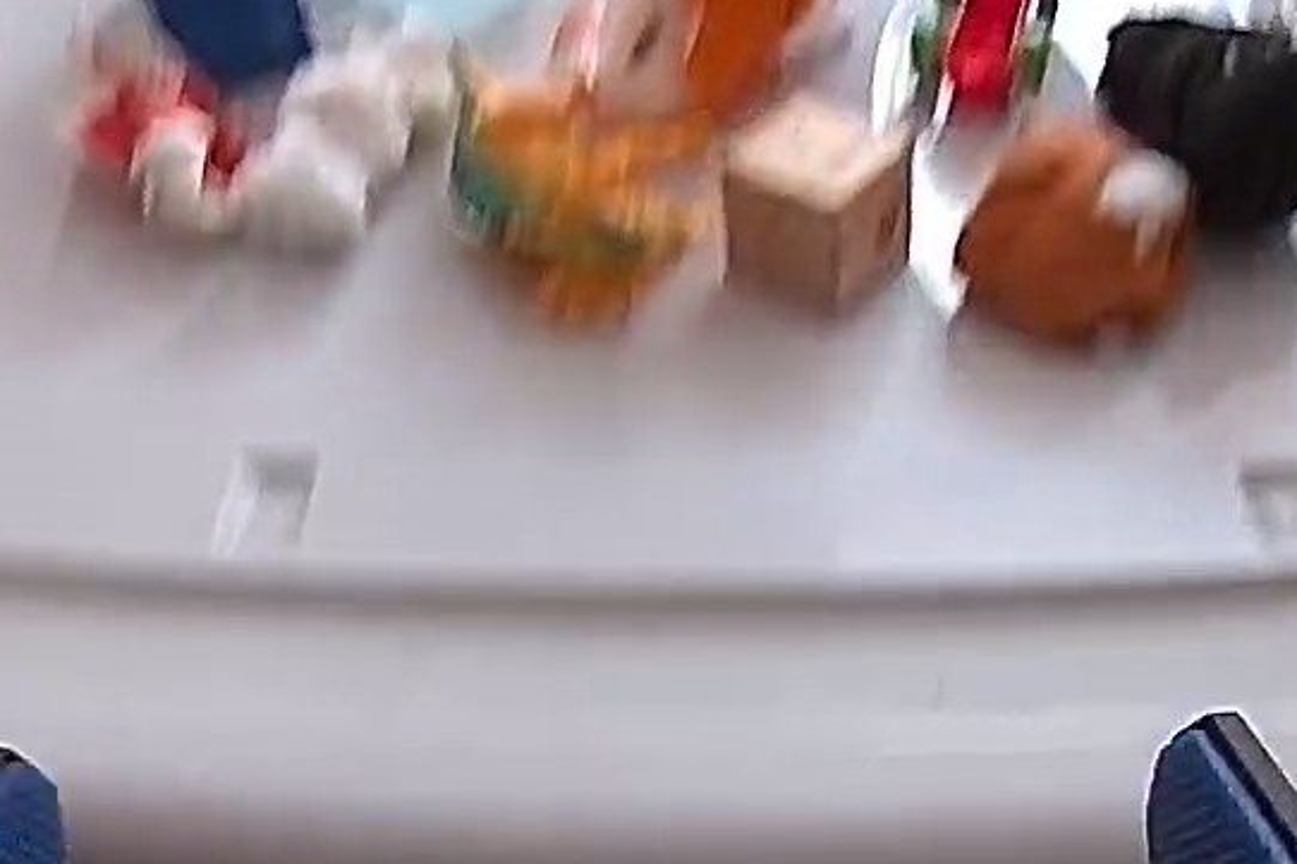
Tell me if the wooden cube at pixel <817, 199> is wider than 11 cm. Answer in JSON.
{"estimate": false}

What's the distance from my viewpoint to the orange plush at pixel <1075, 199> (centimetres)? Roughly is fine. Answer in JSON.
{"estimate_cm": 33}

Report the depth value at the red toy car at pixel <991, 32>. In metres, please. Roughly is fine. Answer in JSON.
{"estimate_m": 0.42}

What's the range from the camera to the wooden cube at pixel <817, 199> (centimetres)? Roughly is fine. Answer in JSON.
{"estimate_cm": 34}

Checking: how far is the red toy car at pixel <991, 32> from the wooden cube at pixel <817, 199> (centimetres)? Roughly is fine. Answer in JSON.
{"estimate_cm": 12}

